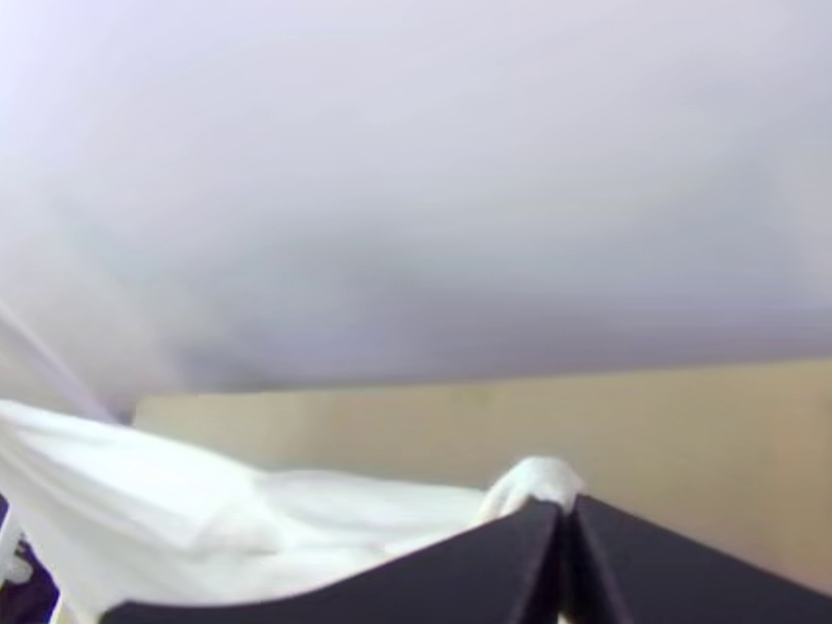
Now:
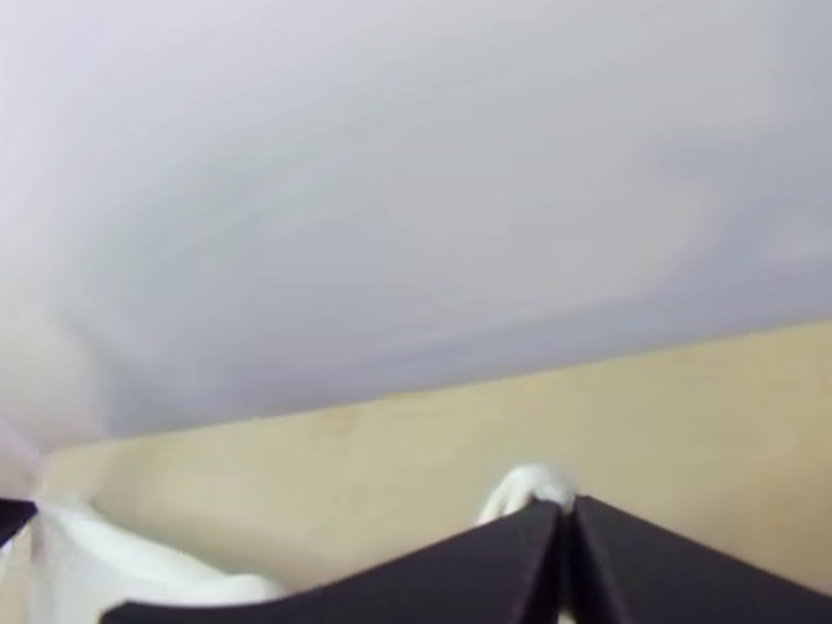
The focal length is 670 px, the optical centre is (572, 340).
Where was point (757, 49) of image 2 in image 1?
[785, 189]
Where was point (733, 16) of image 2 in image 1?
[774, 170]
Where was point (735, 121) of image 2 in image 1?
[765, 227]
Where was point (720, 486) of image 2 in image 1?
[740, 451]
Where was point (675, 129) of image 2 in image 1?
[726, 227]
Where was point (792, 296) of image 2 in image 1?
[786, 330]
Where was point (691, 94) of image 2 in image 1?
[740, 209]
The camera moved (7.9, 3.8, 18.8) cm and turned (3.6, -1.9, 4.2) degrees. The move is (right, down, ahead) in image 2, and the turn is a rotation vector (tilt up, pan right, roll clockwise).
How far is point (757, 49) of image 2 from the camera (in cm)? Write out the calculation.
In image 1: (785, 189)
Lens distortion: too large to triangulate
Estimated depth ~ 27.2 cm
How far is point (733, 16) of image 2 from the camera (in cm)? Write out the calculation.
In image 1: (774, 170)
Lens distortion: too large to triangulate
Estimated depth ~ 26.1 cm
